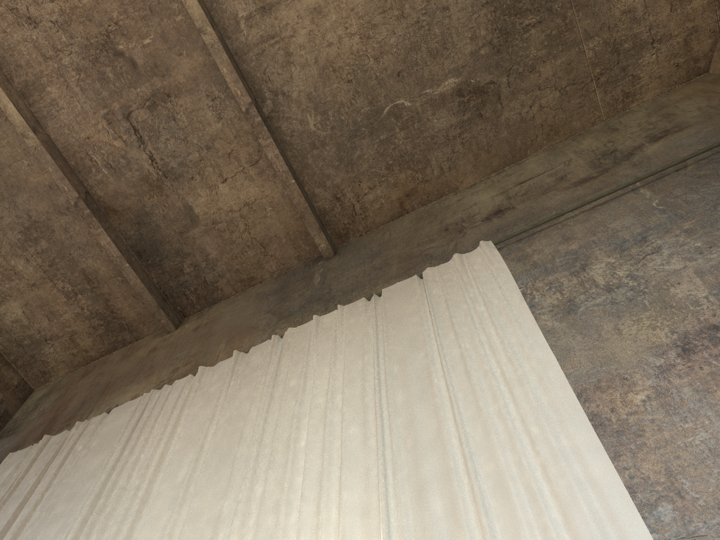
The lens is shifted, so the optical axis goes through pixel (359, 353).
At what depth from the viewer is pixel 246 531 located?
5190 mm

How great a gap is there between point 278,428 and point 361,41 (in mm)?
6093

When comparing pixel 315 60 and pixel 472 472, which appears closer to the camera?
pixel 472 472

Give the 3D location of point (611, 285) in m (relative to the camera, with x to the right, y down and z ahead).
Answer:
(2.40, -0.65, 5.90)

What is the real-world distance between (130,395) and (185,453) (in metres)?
3.16

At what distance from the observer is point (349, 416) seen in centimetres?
579

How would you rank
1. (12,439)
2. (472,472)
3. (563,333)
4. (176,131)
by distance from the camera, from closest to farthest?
(472,472), (563,333), (176,131), (12,439)

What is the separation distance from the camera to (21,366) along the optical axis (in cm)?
1185

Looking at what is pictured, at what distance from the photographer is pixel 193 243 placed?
34.8 ft

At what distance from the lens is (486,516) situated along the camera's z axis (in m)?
4.06

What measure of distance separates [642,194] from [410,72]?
13.3ft

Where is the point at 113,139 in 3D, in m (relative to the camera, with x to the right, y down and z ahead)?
(-3.89, -3.38, 9.75)

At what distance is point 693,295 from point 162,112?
7.97 metres

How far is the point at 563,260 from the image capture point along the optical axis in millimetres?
6710

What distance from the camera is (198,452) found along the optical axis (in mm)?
6596

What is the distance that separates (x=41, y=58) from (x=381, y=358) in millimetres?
7141

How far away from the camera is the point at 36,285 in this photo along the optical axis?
11.0 m

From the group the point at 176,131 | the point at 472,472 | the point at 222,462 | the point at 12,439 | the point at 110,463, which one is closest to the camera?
the point at 472,472

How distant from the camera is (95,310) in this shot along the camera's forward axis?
36.9ft

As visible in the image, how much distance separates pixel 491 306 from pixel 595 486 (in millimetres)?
2695

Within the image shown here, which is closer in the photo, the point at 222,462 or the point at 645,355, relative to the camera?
the point at 645,355

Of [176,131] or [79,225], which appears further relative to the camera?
[79,225]

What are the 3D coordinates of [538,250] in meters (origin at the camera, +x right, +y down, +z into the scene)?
(2.07, -1.19, 7.16)
